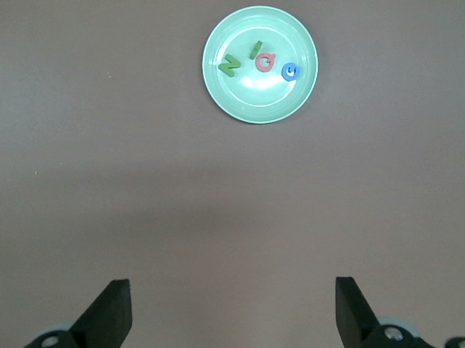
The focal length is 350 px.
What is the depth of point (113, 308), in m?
0.130
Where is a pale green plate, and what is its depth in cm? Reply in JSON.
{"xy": [260, 93], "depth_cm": 61.7}
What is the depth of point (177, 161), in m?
0.635
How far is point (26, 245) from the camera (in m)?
0.649
